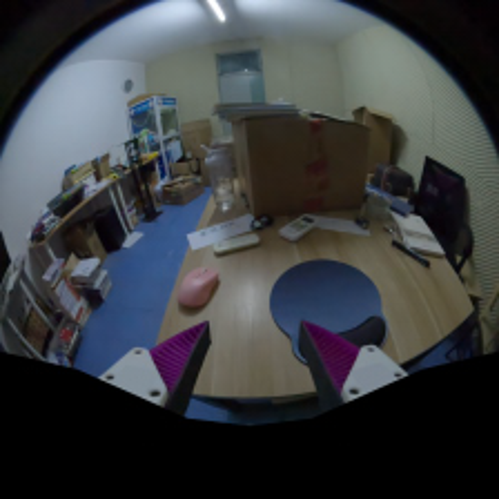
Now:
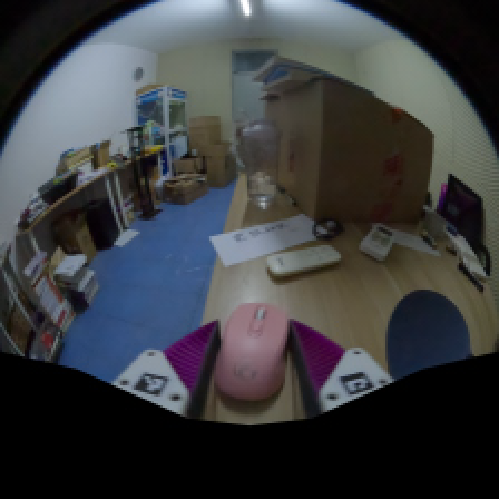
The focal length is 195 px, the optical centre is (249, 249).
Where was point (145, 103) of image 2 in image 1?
[138, 113]
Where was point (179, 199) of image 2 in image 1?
[178, 200]
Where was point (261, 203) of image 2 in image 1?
[224, 208]
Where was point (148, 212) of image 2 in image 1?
[150, 215]
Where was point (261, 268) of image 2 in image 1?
[211, 250]
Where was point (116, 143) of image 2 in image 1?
[115, 155]
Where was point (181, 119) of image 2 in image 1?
[174, 124]
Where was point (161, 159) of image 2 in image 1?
[158, 164]
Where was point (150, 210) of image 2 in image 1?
[152, 213]
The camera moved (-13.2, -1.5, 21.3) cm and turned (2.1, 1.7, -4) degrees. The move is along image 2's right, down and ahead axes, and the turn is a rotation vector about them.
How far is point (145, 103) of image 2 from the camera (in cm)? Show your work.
In image 1: (138, 113)
Lens distortion: too large to triangulate
Estimated depth: about 214.9 cm
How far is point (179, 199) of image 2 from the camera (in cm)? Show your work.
In image 1: (178, 200)
Lens distortion: too large to triangulate
Estimated depth: about 241.9 cm
